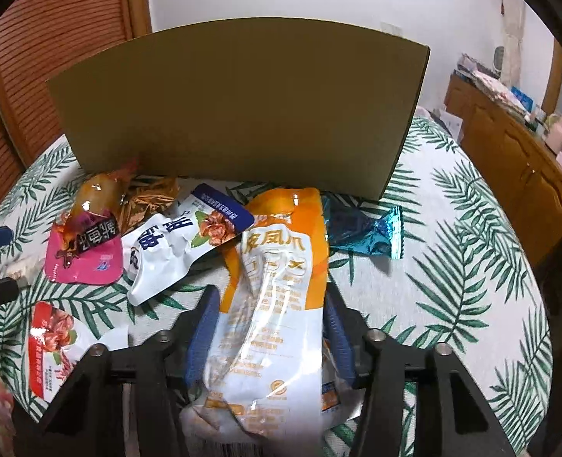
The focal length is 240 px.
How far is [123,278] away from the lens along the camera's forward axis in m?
0.125

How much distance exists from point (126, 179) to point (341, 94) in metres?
0.165

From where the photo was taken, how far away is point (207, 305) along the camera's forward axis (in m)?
0.095

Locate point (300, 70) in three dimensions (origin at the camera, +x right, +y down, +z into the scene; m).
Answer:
(0.012, -0.085, 0.107)

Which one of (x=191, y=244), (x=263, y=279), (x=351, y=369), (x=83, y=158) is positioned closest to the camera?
(x=351, y=369)

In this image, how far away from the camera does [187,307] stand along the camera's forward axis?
118 millimetres

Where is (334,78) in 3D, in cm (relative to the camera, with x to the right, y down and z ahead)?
(3.0, -8.1, 10.9)

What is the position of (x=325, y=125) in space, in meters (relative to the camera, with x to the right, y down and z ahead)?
(0.028, -0.062, 0.134)

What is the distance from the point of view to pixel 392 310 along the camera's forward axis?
0.397 ft

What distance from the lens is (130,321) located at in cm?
10.8

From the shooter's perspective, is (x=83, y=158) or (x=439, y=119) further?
(x=439, y=119)

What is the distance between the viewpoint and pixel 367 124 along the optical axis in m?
0.128

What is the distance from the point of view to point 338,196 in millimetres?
176

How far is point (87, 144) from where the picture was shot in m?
0.161

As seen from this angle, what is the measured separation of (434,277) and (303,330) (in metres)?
0.104

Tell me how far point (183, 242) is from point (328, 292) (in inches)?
3.21

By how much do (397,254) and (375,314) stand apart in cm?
3.7

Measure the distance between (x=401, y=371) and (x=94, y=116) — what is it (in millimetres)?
249

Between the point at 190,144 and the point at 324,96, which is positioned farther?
the point at 190,144

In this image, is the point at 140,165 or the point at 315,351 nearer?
the point at 315,351

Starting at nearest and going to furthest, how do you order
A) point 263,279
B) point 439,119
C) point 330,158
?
point 263,279 < point 330,158 < point 439,119

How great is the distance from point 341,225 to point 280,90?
90 mm

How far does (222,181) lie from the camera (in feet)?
0.600
